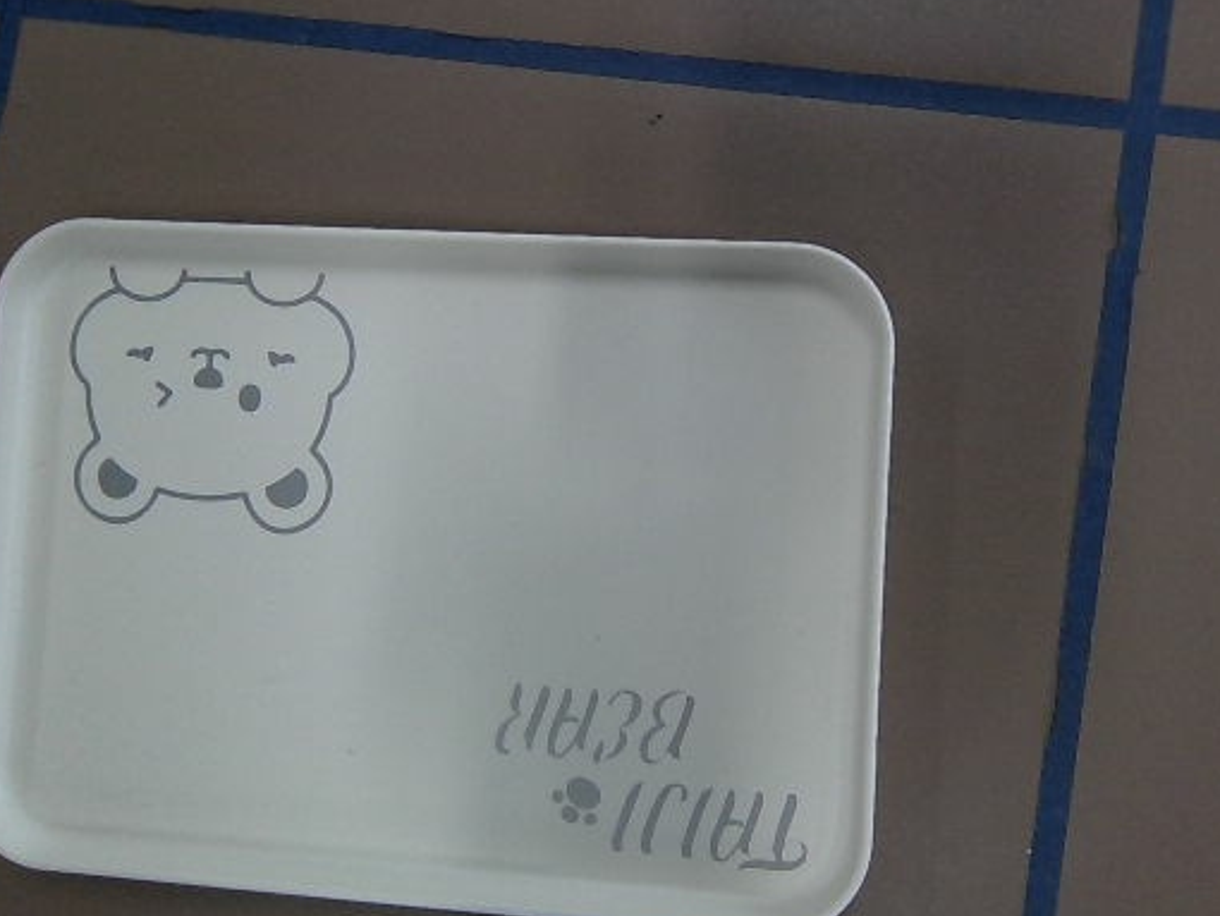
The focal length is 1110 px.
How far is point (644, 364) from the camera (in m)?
0.374
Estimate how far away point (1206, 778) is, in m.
0.354
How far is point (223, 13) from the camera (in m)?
0.396
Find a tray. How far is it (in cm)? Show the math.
Pixel: (429, 570)
Edges: (411, 902), (440, 233)
Span in the image = sqrt((440 - 411)^2 + (902 - 233)^2) = 670 px
True span ≈ 22.5 cm
Distance from the camera = focal length * true span / span in the image = 1110 * 22.5 / 670 = 37.3 cm
